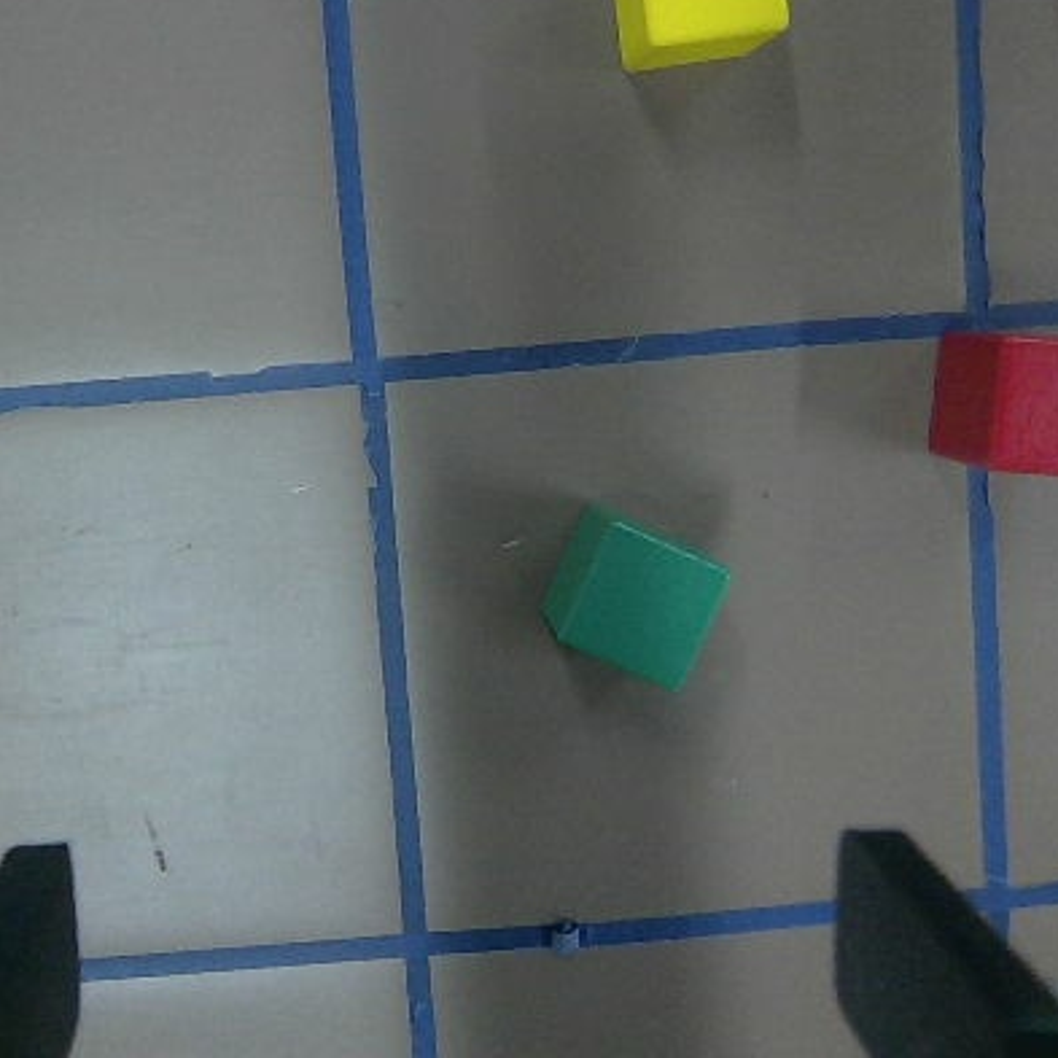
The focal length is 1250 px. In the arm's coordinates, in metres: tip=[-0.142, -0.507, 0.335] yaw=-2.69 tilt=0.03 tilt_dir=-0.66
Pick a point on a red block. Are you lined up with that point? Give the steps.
Red block: at (1027, 405)
Where the gripper would land: (391, 489)
Gap right in the picture ≈ 0.228 m
Gap up in the picture ≈ 0.037 m
Picture right, in the arm's axes = (cos(yaw), sin(yaw)) = (cos(-2.69), sin(-2.69)) = (-0.900, -0.436)
Picture up, in the arm's axes = (-sin(yaw), cos(yaw)) = (0.436, -0.900)
Move = gap right × picture right + gap up × picture up = 0.228 × (-0.900, -0.436) + 0.037 × (0.436, -0.900) = (-0.189, -0.133) m
Target = tip + move = (-0.142, -0.507) + (-0.189, -0.133) = (-0.331, -0.640) m
Distance to move = √((-0.189)² + (-0.133)²) = 0.231 m
Lined up (within 0.02 m)? 0.231 ≥ 0.02, so no
